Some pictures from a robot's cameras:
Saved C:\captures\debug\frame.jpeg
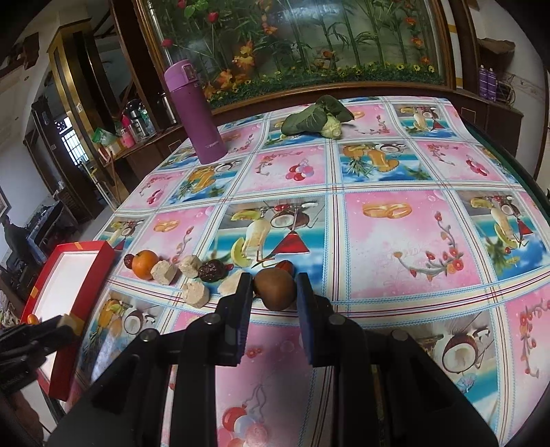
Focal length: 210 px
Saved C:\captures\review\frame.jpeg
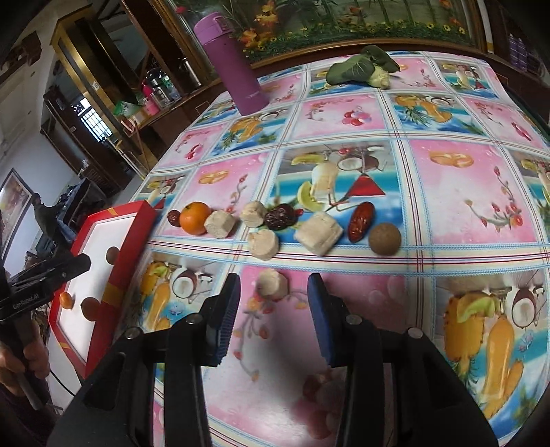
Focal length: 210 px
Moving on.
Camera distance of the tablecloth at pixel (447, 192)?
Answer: Roughly 132 mm.
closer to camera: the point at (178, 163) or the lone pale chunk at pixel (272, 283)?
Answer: The lone pale chunk at pixel (272, 283).
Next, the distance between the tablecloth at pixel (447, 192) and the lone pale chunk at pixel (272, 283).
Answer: Roughly 162 mm.
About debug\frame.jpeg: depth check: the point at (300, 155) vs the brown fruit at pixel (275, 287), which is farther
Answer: The point at (300, 155).
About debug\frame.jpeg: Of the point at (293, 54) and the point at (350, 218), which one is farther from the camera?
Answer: The point at (293, 54).
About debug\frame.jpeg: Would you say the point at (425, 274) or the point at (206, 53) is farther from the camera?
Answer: The point at (206, 53).
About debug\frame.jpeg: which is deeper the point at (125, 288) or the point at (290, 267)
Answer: The point at (125, 288).
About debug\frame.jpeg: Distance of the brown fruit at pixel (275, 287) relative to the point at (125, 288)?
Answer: Roughly 221 mm.
